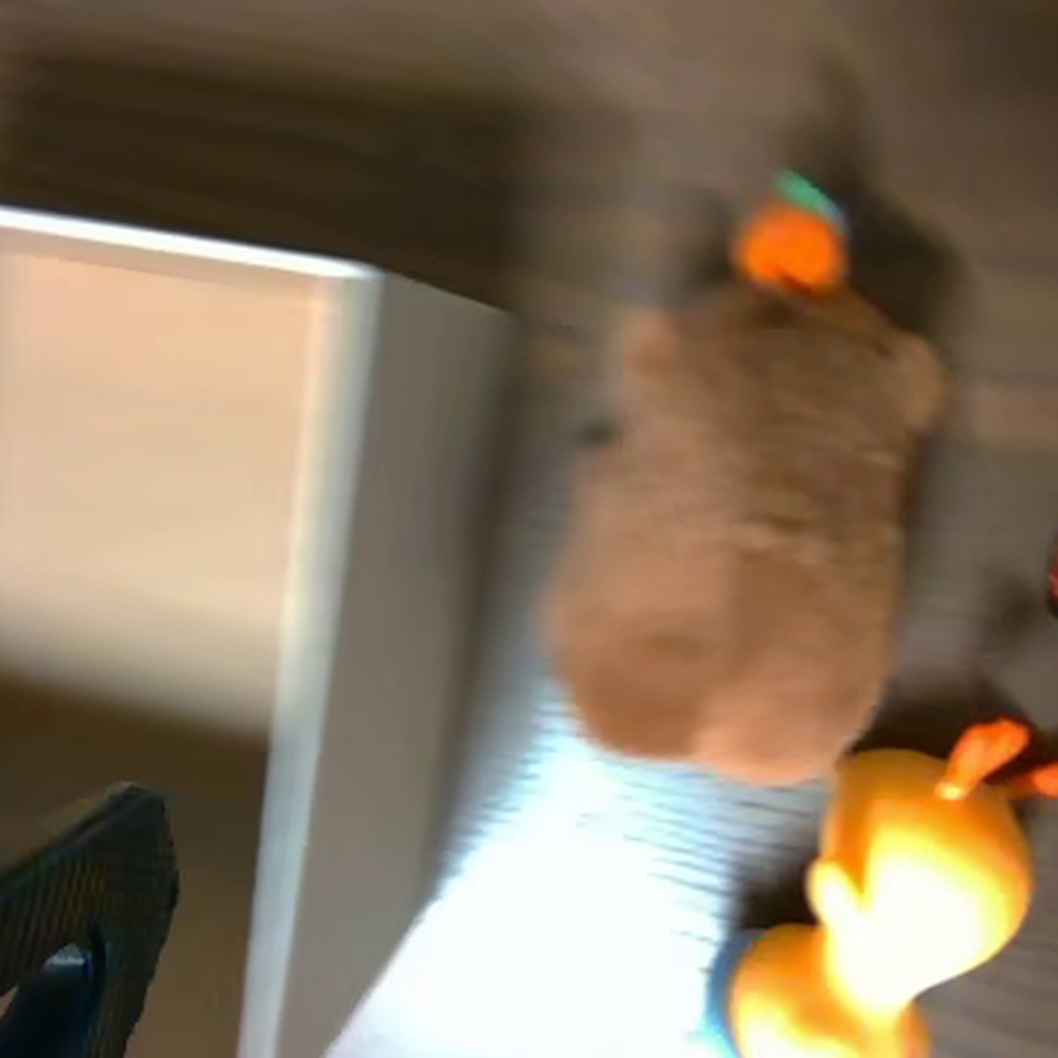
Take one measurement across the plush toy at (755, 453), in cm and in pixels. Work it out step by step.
Real size ≈ 12.0 cm
Opposite edges: (689, 758), (812, 198)
Size in the image = √((812 - 689)² + (758 - 198)²) = 573 px
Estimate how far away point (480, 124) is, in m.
0.25
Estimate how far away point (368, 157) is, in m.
0.26
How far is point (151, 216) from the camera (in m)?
0.27
